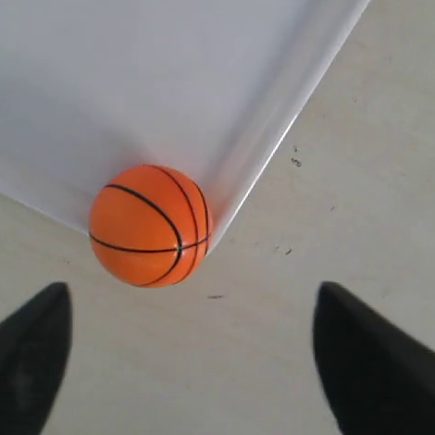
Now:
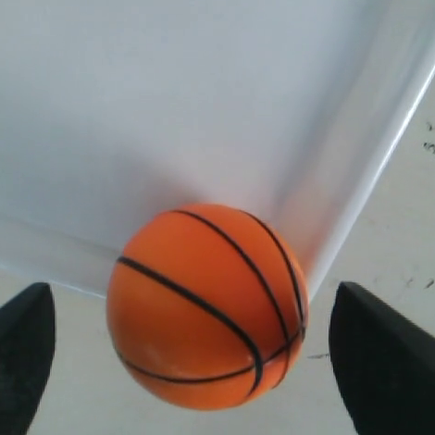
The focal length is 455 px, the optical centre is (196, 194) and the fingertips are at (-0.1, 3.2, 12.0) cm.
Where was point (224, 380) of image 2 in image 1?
[158, 255]
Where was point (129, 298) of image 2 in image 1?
[111, 205]
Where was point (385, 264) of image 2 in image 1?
[263, 234]
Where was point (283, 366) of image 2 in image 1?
[193, 258]
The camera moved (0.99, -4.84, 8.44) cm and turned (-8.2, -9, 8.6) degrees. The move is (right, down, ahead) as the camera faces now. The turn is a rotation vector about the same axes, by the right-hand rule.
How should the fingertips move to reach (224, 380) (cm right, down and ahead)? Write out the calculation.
Match in image 1: (158, 255)
Lens distortion: small
Corrected for the turn = (158, 255) rotated by (8.2, 9, -8.6) degrees = (234, 189)
Disparity in y = 189 - 380 = -191 px
Pixels from centre = 189 - 194 = -5 px
Depth = (focal length × move down - pixels from centre × move ahead) / disparity = (455 × (-4.84) - (-5) × 8.44) / (-191) = (-2202.2 - (-42.2)) / (-191) = -2160 / (-191) = 11.3 cm
Right of the camera = (x - centre x) × depth / focal length = (224 - 196) × 11.3 / 455 = 0.7 cm
Down from the camera = (y - centre y) × depth / focal length = (380 - 194) × 11.3 / 455 = 4.6 cm
From the fingertips = (right, down, depth) - fingertips = (0.7, 4.6, 11.3) - (-0.1, 3.2, 12.0) = (0.8, 1.4, -0.7) cm
Between the fingers? maybe
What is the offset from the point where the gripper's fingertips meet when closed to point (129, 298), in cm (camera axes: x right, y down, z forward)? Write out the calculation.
Match in image 1: (111, 205)
Lens distortion: small
Corrected for the turn = (111, 205) rotated by (8.2, 9, -8.6) degrees = (181, 147)
Disparity in y = 147 - 298 = -151 px
Pixels from centre = 147 - 194 = -47 px
Depth = (focal length × move down - pixels from centre × move ahead) / disparity = (455 × (-4.84) - (-47) × 8.44) / (-151) = (-2202.2 - (-396.68)) / (-151) = -1805.52 / (-151) = 12.0 cm
Right of the camera = (x - centre x) × depth / focal length = (129 - 196) × 12.0 / 455 = -1.8 cm
Down from the camera = (y - centre y) × depth / focal length = (298 - 194) × 12.0 / 455 = 2.7 cm
From the fingertips = (right, down, depth) - fingertips = (-1.8, 2.7, 12.0) - (-0.1, 3.2, 12.0) = (-1.7, -0.5, 0.0) cm
Between the fingers? yes
